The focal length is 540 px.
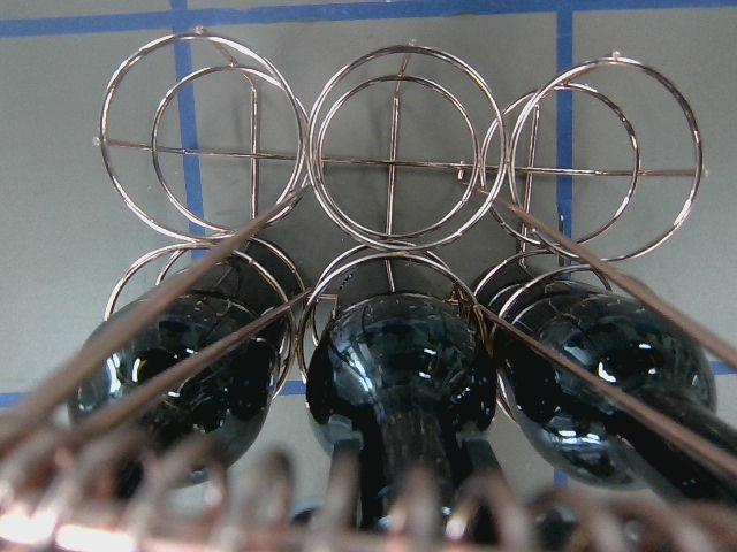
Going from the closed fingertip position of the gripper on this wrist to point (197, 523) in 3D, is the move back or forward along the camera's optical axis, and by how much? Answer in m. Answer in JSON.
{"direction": "back", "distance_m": 0.023}

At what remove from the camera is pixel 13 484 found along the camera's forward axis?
12.4 centimetres

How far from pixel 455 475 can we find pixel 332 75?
0.881 ft

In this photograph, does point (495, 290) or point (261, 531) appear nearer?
point (261, 531)

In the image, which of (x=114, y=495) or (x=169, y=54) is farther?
(x=169, y=54)

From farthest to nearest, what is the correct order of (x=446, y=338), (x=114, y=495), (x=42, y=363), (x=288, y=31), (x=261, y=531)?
(x=42, y=363), (x=288, y=31), (x=446, y=338), (x=114, y=495), (x=261, y=531)

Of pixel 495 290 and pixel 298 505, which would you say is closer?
pixel 495 290

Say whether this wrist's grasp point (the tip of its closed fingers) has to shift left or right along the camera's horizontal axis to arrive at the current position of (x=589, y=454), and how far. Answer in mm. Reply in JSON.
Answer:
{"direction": "right", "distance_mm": 66}

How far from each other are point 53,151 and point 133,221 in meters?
0.065

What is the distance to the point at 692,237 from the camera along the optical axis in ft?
1.146

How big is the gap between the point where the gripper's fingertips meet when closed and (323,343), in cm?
6.3

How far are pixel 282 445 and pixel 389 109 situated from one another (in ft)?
0.771

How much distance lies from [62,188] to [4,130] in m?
0.050

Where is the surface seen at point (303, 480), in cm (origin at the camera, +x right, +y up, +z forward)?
(-4.7, -14.3, 37.4)

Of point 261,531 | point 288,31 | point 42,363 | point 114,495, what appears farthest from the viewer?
point 42,363

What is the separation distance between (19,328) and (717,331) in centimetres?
46.8

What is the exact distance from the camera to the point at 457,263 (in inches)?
13.74

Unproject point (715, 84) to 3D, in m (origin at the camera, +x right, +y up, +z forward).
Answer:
(0.217, 0.121, 0.334)

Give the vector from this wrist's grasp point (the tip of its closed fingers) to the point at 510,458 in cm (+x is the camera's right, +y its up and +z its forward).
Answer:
(8.6, -6.9, 21.2)

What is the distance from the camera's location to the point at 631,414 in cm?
16.5

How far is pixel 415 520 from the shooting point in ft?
0.366

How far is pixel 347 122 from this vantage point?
336 millimetres

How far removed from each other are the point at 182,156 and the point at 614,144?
0.897 feet

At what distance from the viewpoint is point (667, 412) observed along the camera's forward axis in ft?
0.518

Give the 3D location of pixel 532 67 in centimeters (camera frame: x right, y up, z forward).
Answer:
(10.0, 13.0, 33.2)

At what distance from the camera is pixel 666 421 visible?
0.153 metres

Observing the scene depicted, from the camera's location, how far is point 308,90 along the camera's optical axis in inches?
13.08
